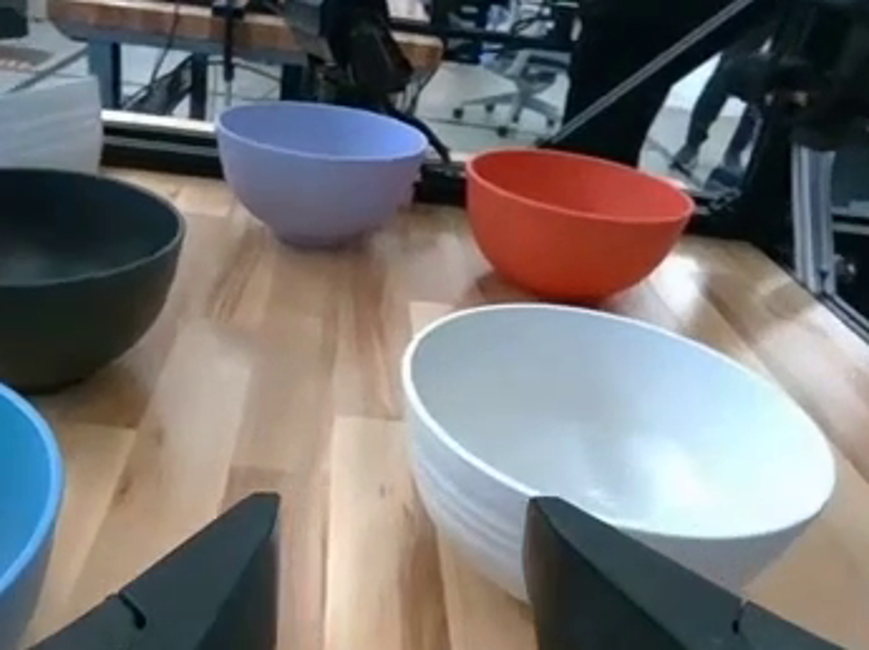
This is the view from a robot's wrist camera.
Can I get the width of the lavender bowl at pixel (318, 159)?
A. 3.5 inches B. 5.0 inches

B

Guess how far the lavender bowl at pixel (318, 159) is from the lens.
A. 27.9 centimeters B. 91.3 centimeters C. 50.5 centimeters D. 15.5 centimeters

C

